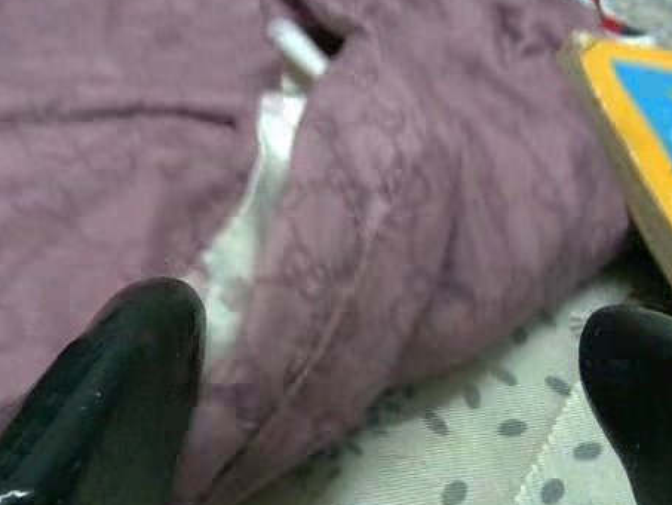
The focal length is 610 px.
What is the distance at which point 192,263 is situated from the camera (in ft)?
0.364

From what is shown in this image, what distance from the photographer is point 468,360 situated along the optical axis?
18.1cm

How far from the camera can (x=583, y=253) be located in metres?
0.185

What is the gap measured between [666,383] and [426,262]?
0.062 meters

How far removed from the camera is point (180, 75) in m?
0.240

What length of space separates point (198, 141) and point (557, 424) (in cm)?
14.2

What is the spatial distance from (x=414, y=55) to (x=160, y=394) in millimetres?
145

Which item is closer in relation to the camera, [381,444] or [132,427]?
[132,427]

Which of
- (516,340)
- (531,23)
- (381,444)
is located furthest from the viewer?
(531,23)

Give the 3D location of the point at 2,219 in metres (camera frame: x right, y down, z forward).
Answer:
(-0.088, -0.009, 0.163)

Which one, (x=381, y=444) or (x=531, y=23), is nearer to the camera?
(x=381, y=444)

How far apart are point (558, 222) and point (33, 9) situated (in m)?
0.258

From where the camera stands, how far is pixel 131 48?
260 mm

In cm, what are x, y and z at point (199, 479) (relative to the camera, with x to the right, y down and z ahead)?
(-2.3, 3.8, 9.9)

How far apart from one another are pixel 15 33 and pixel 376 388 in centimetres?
24.0

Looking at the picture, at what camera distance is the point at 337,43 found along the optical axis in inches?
7.35

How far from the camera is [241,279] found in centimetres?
11.1

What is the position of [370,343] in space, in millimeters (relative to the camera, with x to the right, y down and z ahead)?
(7, 18, 121)

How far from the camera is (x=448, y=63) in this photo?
0.648ft

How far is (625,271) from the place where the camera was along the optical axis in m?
0.216

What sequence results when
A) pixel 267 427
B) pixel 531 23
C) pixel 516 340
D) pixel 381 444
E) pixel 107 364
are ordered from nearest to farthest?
pixel 107 364 < pixel 267 427 < pixel 381 444 < pixel 516 340 < pixel 531 23

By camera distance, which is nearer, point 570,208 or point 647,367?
point 647,367
